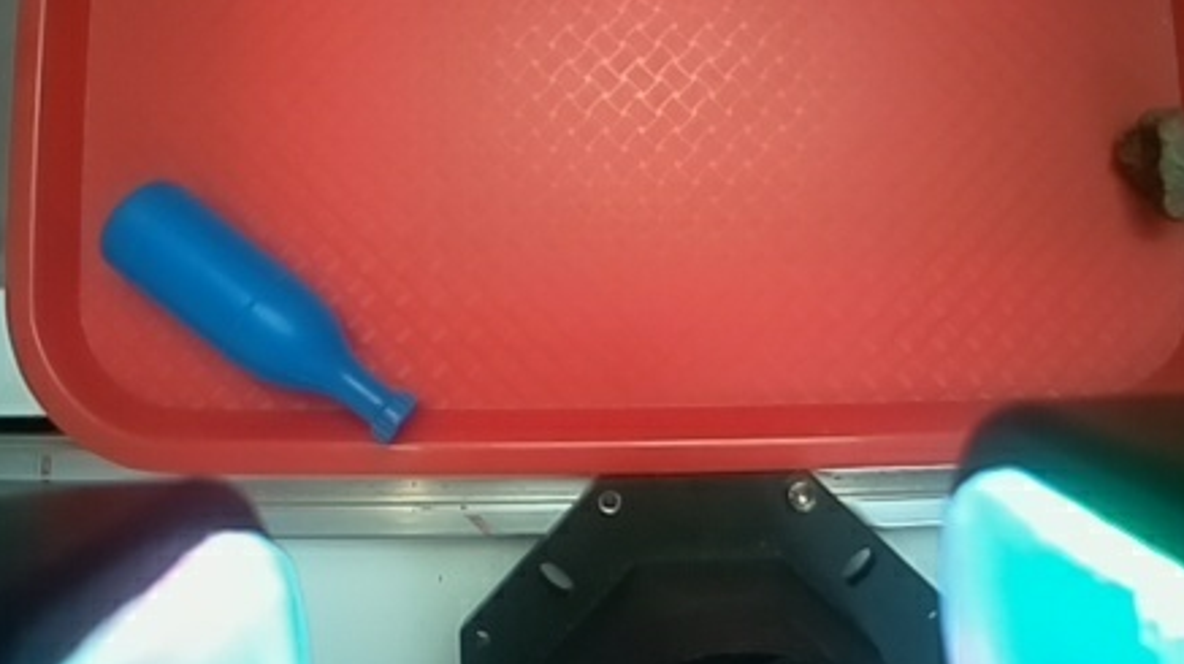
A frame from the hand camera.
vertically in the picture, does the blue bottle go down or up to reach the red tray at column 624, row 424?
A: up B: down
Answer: B
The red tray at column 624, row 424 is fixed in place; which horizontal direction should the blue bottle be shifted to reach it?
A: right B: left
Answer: A
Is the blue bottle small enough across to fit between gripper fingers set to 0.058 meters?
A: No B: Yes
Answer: B
